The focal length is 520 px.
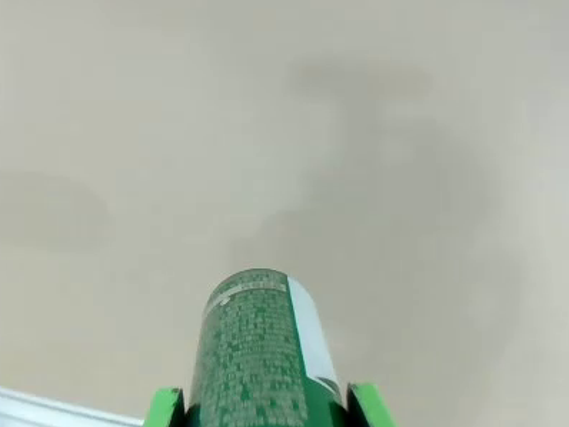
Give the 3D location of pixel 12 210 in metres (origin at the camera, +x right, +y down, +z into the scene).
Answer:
(-0.182, -0.004, 0.315)

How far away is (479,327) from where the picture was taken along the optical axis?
341 millimetres

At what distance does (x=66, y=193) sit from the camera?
1.026 feet

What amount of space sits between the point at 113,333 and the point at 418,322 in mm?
210

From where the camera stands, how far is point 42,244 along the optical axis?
0.322 metres

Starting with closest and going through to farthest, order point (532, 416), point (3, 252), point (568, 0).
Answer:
point (568, 0) < point (3, 252) < point (532, 416)

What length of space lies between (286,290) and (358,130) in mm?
160

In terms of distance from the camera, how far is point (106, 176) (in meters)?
0.311

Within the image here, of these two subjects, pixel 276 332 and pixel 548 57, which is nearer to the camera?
pixel 276 332

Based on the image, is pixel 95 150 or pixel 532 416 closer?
pixel 95 150

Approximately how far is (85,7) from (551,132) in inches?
11.89

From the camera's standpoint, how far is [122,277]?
0.329 metres

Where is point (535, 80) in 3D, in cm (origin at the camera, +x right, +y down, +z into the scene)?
(16.0, -8.5, 29.7)

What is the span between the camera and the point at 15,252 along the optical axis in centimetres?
32.2

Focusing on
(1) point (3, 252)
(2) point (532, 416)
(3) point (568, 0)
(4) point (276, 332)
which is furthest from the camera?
(2) point (532, 416)

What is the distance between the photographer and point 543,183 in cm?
31.4

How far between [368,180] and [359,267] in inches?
2.23

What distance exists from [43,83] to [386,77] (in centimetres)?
21.0

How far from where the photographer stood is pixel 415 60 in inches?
11.63

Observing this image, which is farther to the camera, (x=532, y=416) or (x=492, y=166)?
(x=532, y=416)

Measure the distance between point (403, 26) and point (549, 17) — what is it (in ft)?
0.328

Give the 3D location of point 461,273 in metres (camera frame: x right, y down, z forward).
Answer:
(0.118, 0.038, 0.330)

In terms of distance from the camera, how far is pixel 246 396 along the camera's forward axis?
11.6cm
